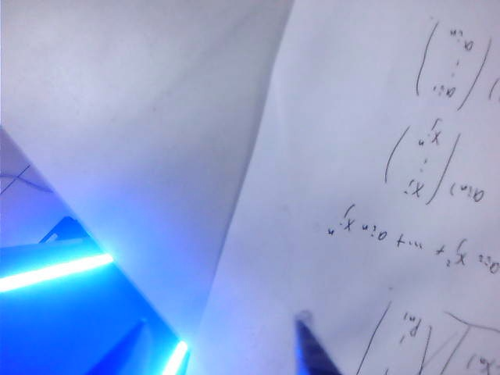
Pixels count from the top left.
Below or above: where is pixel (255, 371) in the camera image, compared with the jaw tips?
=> below
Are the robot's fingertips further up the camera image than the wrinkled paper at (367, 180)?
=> no
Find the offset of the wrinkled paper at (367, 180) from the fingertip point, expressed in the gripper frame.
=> right by 5.3 centimeters; up by 0.9 centimeters; forward by 6.3 centimeters
